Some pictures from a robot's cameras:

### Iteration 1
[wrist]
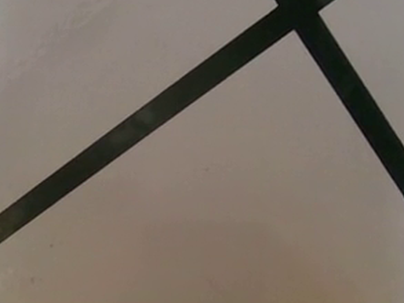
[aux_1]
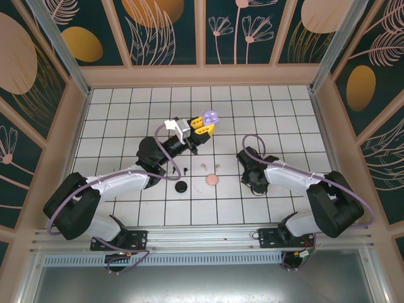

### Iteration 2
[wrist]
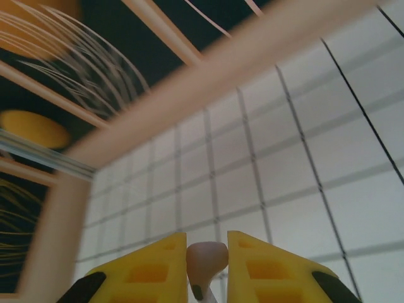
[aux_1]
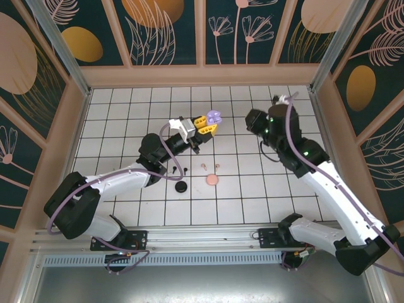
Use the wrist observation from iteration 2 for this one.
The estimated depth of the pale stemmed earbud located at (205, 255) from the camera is 9.2 cm.
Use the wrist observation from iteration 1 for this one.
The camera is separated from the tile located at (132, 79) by 8.2 cm.
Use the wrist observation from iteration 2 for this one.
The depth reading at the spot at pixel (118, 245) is 64.4 cm.
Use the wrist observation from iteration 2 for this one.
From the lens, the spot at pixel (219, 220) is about 48.2 cm away.
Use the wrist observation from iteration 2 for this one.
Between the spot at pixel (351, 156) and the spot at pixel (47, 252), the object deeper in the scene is the spot at pixel (47, 252).
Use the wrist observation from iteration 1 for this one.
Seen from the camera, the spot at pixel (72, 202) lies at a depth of 8.5 cm.
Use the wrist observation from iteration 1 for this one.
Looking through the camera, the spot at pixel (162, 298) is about 8.7 cm away.
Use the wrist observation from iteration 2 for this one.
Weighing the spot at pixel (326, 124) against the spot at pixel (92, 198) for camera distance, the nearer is the spot at pixel (326, 124).
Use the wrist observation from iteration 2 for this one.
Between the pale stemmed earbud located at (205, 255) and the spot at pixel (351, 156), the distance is 36.9 cm.
